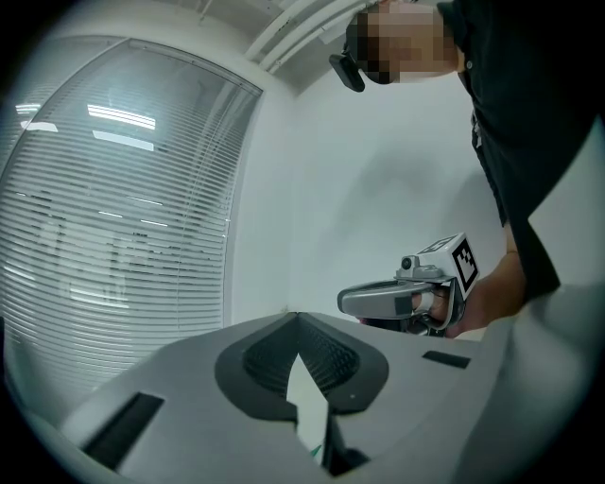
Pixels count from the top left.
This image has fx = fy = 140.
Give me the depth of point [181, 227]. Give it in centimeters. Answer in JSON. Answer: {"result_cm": 39.2}
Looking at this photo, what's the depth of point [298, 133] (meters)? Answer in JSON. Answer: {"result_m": 0.793}
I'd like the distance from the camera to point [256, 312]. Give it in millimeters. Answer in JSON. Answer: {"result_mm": 520}
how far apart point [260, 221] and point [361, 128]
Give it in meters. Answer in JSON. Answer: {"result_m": 0.602}
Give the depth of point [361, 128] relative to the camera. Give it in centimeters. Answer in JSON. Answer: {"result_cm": 49.4}
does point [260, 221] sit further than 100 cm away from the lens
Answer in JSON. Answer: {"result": false}
